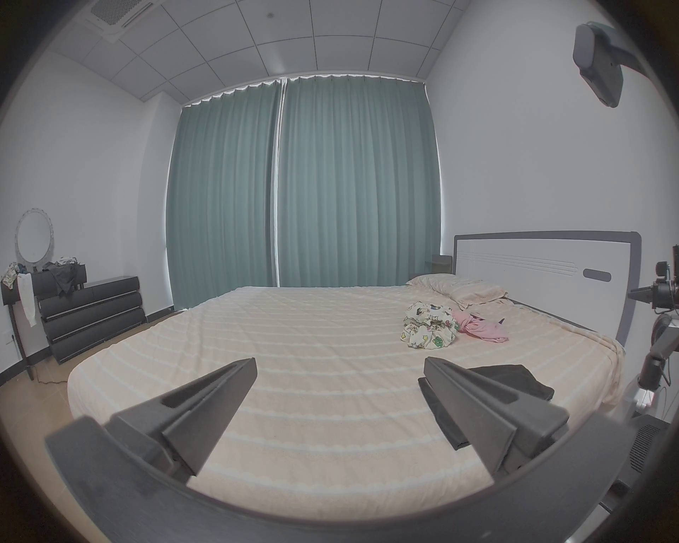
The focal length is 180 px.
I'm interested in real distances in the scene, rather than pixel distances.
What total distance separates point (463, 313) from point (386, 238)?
1310 millimetres

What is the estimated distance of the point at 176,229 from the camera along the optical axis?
1.799m

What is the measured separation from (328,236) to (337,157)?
85.9cm

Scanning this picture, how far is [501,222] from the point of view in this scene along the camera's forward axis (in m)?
0.995

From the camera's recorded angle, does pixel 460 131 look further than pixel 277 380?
Yes

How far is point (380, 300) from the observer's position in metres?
1.165

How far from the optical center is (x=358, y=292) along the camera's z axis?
1.371 meters

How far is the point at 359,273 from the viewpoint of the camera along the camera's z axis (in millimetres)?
1912

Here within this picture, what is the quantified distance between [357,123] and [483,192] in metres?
1.479

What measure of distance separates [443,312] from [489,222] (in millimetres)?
990

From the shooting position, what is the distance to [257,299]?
120.1 cm

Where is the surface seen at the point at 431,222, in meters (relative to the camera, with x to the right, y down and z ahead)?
(1.021, -0.543, 1.857)

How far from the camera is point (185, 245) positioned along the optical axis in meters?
1.832

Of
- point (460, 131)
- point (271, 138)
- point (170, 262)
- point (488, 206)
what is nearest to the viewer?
point (488, 206)

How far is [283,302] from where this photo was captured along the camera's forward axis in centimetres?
112.9

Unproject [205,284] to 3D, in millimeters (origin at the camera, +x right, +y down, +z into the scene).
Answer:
(-1591, 143, 1900)

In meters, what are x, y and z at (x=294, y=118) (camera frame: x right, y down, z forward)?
(-0.500, -1.718, 1.655)

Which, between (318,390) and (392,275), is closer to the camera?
(318,390)

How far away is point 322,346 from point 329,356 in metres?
0.070

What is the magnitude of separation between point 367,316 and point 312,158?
170.4 cm

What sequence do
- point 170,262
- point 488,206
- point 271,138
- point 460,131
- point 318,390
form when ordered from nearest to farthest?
point 318,390
point 488,206
point 460,131
point 271,138
point 170,262

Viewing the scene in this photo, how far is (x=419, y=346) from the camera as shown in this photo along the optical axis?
58.4 cm

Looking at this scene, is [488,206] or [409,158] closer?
[488,206]
